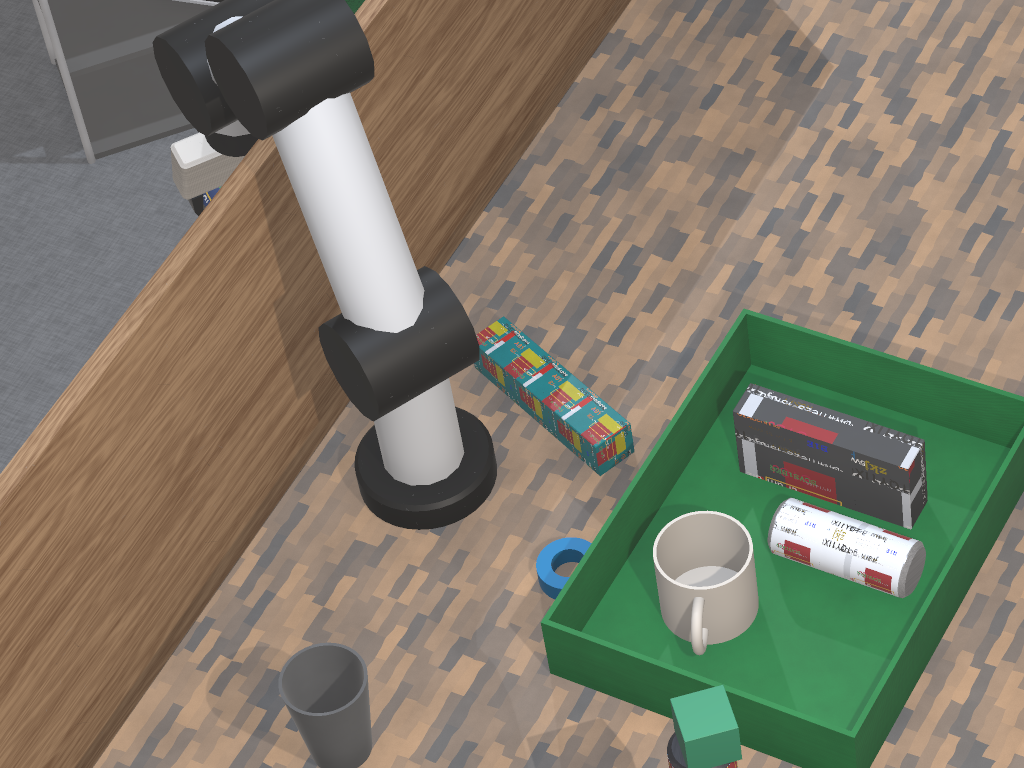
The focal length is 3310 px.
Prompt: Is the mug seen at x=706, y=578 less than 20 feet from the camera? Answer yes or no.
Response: yes

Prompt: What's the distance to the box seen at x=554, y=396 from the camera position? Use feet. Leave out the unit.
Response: 10.2

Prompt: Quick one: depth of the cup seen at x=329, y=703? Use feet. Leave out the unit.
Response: 9.5

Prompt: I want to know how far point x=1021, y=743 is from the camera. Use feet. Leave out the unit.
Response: 9.3

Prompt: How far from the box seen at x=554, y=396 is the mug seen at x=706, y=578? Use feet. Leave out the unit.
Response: 0.8

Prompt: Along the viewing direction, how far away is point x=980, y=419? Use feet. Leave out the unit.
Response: 9.9

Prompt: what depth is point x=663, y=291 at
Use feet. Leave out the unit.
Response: 10.6

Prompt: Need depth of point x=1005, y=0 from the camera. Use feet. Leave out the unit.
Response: 11.3

